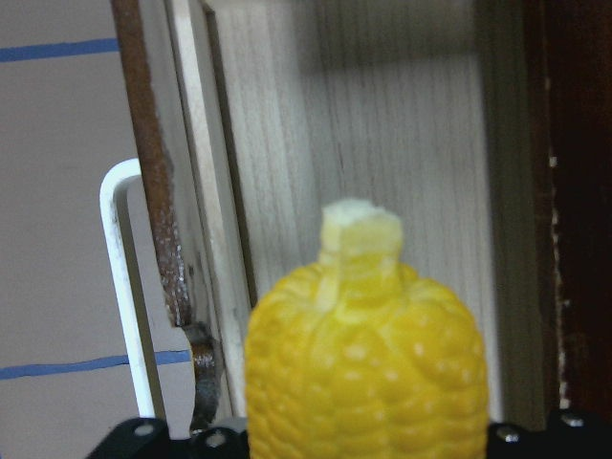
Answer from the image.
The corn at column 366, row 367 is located seventy-five millimetres from the end effector's fingertips.
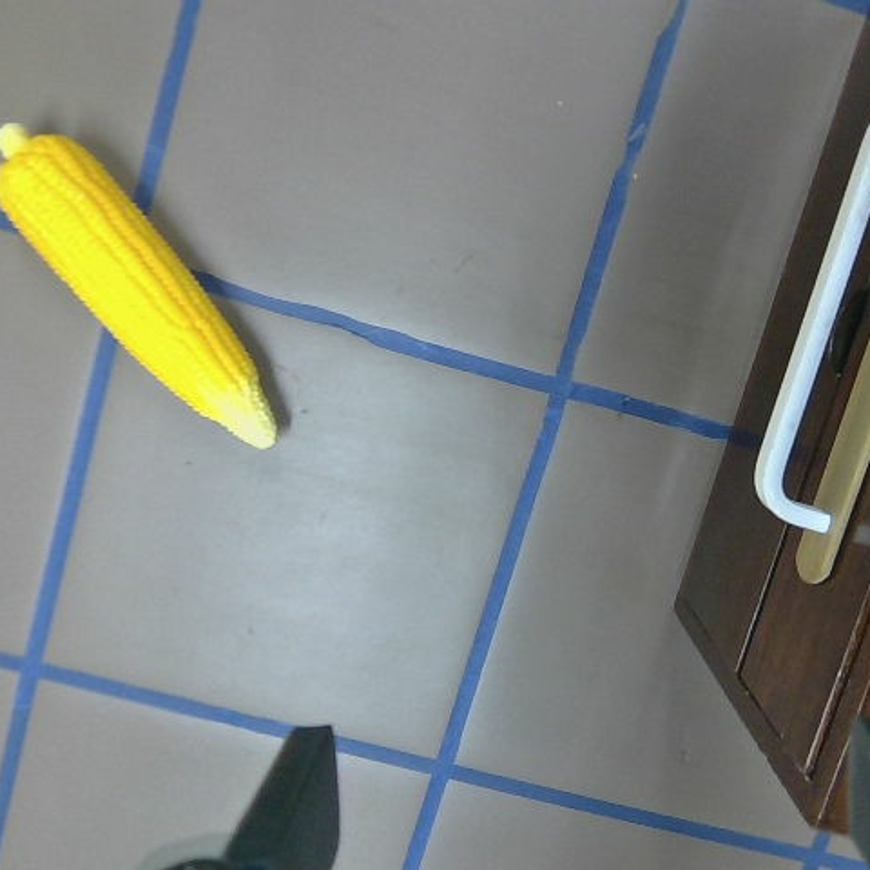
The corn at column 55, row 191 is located three hundred eighty-two millimetres from the end effector's fingertips.
